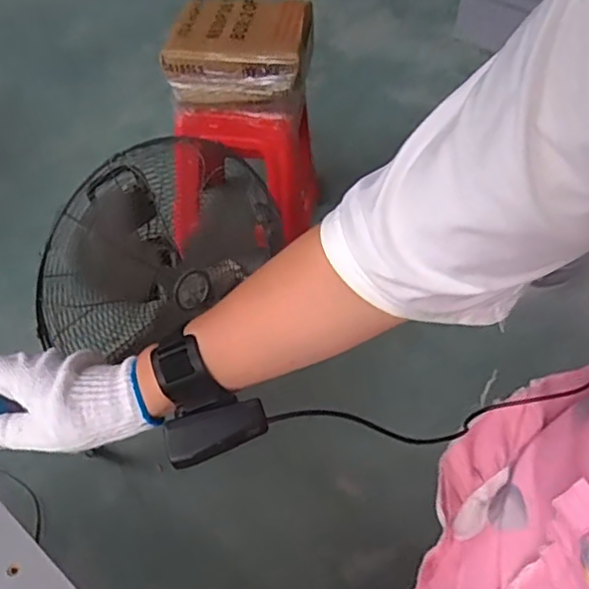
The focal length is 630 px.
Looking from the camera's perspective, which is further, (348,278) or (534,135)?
(348,278)

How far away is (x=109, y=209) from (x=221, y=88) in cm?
40.4

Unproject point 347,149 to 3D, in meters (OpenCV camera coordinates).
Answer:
(0.163, -0.457, 2.021)

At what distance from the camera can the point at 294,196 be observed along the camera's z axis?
1.617 metres

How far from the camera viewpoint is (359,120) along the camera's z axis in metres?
2.050

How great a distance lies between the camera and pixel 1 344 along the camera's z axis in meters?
1.617

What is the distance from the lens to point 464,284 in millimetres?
358

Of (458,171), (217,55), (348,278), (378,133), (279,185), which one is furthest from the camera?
(378,133)

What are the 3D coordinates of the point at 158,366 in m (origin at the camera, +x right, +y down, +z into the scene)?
(-0.096, 0.050, 0.437)

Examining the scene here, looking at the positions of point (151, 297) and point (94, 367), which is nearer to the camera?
point (94, 367)

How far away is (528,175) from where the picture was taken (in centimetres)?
28.9

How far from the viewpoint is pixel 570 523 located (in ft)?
1.399

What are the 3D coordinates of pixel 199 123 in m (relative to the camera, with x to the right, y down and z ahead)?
(-0.218, -0.391, 1.435)

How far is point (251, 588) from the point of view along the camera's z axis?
1171 mm

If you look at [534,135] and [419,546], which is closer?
[534,135]

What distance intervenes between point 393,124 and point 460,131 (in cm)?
184.3

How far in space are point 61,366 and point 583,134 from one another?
34.7 centimetres

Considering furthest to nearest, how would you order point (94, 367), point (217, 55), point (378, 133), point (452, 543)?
point (378, 133)
point (217, 55)
point (452, 543)
point (94, 367)

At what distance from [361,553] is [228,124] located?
3.109ft

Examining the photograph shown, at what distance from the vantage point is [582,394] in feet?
1.777

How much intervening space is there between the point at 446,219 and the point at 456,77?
2048 millimetres

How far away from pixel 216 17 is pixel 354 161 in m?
0.729

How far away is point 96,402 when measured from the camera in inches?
16.91
